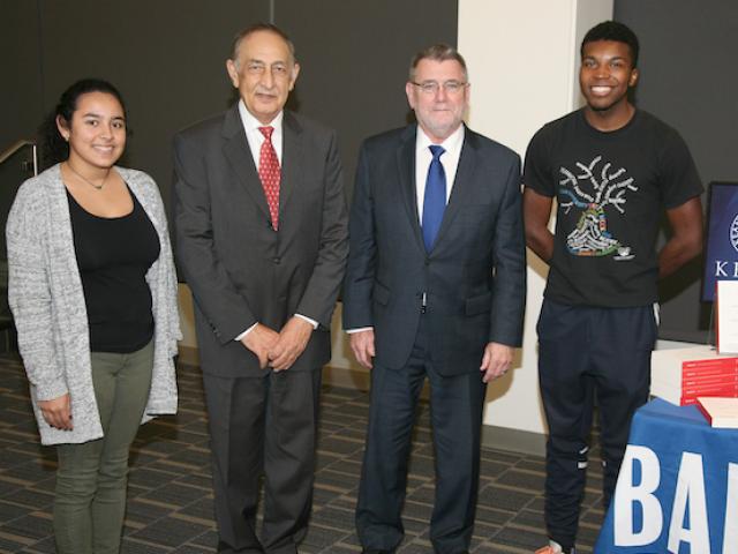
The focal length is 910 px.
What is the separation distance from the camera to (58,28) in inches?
248

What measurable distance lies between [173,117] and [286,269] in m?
3.20

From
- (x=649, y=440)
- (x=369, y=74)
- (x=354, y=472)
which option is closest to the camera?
(x=649, y=440)

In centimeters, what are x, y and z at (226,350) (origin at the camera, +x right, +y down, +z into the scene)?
(-48, 25, 310)

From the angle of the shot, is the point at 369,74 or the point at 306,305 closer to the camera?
the point at 306,305

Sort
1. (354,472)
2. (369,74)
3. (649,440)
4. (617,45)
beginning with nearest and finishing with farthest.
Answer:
(649,440), (617,45), (354,472), (369,74)

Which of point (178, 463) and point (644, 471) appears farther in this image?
point (178, 463)

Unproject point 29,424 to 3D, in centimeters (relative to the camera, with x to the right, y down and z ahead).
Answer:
(-188, 81, 505)

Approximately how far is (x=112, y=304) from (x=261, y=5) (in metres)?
3.27

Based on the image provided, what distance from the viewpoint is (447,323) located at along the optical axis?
3139 mm

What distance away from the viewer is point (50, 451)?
4566 millimetres

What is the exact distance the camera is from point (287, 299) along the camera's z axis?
3.14 metres

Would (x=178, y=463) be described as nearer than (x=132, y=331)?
No

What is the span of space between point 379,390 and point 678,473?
108cm

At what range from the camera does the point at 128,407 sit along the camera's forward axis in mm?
2893

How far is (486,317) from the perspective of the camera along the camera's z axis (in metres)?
3.20

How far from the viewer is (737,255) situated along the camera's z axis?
3119 millimetres

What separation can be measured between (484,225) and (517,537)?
1.36 meters

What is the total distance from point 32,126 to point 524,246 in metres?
4.58

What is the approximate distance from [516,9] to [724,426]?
2559 millimetres

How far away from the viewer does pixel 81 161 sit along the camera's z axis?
2773 millimetres

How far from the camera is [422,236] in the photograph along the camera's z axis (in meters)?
3.12

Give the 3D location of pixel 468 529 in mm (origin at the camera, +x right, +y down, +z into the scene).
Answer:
(363, 916, 3316)
